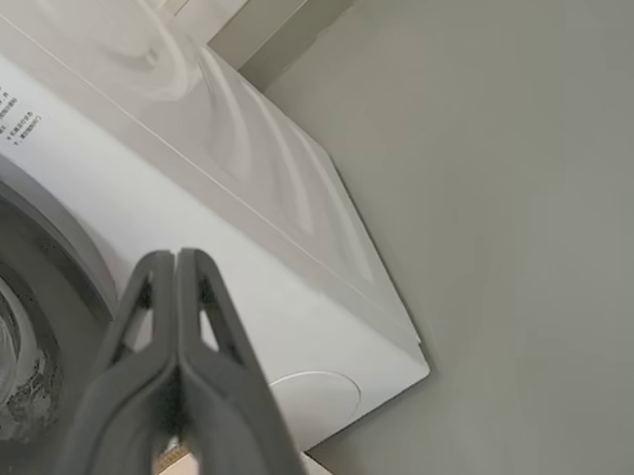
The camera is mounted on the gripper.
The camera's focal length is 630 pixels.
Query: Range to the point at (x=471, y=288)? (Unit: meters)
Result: 0.672
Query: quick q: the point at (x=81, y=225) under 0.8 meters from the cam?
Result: yes
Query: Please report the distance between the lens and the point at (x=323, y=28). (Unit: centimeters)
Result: 120.5
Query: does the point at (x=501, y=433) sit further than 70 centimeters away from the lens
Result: no
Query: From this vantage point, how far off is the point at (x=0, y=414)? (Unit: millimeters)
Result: 538
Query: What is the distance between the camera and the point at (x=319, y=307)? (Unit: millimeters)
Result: 531
